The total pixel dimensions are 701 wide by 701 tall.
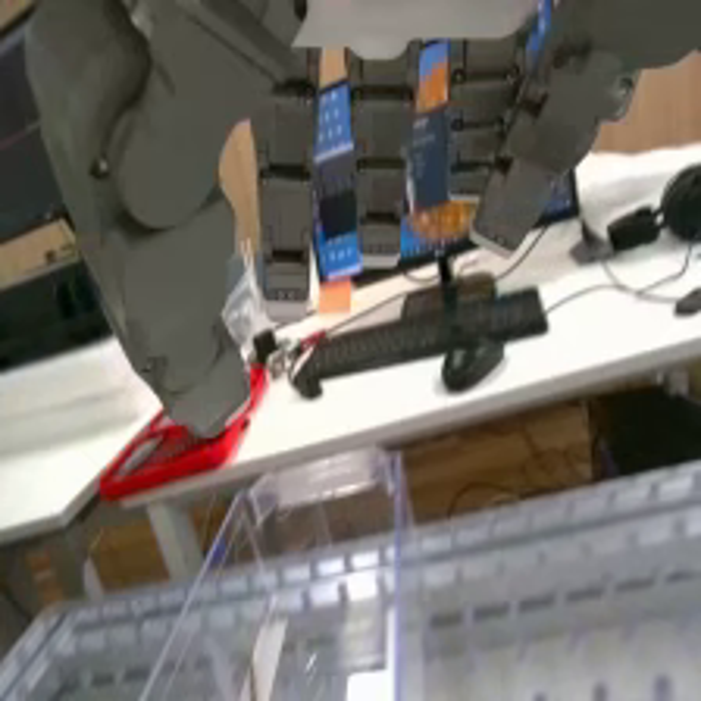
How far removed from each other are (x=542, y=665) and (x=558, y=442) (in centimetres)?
160.7

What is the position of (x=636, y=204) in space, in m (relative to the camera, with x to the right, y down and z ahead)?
(0.583, -0.225, 0.881)

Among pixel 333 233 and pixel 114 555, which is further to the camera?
pixel 114 555

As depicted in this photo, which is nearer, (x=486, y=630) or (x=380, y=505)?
(x=486, y=630)

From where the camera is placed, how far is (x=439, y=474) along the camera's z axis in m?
1.724

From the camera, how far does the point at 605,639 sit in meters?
0.203

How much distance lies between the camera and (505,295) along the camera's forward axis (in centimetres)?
79.3

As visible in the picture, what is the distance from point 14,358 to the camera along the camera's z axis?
37.39 inches

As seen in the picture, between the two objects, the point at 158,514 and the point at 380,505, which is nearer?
the point at 380,505

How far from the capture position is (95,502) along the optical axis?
71.9 cm

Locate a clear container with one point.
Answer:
[320, 489]

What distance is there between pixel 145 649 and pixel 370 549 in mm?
158

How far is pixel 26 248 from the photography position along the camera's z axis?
2129 millimetres

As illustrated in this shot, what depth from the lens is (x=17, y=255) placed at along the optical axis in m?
2.143

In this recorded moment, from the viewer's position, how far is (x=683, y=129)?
6.925 ft

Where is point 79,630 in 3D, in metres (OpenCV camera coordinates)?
(-0.203, 0.156, 0.313)

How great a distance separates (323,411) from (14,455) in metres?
0.774

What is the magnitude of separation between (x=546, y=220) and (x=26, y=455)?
1147 mm
